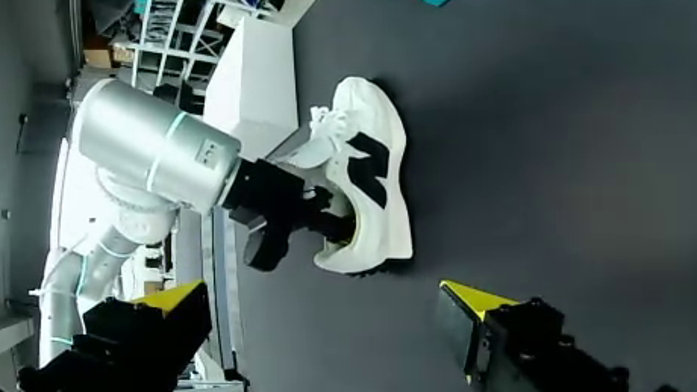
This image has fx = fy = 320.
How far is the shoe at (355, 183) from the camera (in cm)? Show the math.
Actual size ≈ 21.9 cm
Edge pixels: (331, 109), (382, 263)
Size in pixels = √((382 - 331)² + (263 - 109)²) = 162 px
Distance = focal length × actual size / size in pixels = 320 × 21.9 / 162 = 43.3 cm
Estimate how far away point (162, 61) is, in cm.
394.9
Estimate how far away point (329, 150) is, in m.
0.405
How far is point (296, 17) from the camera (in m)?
2.758
